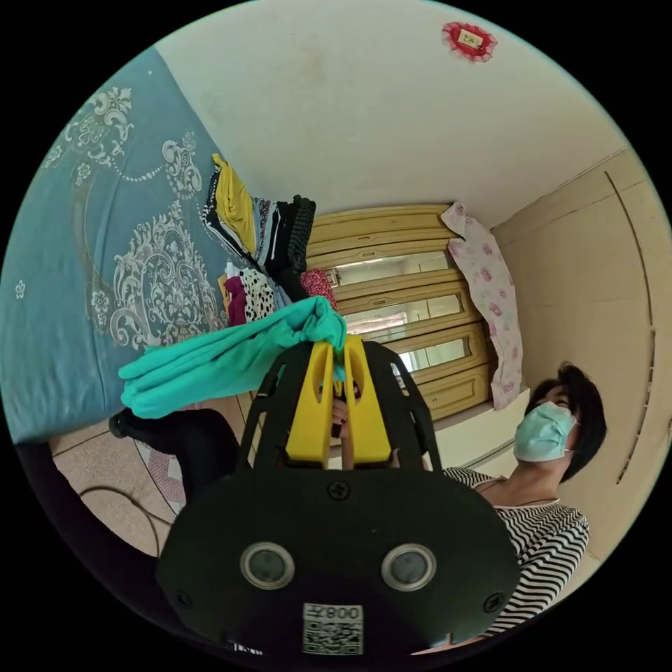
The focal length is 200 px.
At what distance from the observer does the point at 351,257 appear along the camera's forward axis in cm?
138.5

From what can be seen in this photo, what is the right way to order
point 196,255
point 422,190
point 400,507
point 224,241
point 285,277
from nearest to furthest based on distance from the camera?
1. point 400,507
2. point 196,255
3. point 224,241
4. point 285,277
5. point 422,190

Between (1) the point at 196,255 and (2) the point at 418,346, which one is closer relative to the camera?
(1) the point at 196,255

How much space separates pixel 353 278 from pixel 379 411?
1.447 metres

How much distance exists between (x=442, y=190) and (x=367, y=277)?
39.76 inches

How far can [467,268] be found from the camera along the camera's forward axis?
1337 millimetres

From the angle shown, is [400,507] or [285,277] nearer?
[400,507]

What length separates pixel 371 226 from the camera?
4.507 ft

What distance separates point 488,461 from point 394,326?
1757 millimetres

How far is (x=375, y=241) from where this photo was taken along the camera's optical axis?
53.97 inches

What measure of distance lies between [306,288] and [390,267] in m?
0.743

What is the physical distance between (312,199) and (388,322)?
1076 mm

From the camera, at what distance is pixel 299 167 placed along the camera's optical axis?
85.1 centimetres

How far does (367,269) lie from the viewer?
4.668 ft

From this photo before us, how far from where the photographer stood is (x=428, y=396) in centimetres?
149.0

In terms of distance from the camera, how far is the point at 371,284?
141.1cm

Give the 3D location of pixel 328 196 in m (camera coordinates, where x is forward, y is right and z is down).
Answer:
(1.178, -0.063, -1.033)

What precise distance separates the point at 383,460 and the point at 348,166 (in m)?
1.389

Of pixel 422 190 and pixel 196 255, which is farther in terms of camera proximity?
pixel 422 190

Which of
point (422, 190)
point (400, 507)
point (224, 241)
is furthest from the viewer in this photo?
point (422, 190)

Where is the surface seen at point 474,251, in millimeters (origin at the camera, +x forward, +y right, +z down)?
(1342, 1188, -772)

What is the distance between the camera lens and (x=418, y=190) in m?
1.190

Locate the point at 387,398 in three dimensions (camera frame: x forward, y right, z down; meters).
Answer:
(0.081, 0.022, 0.025)
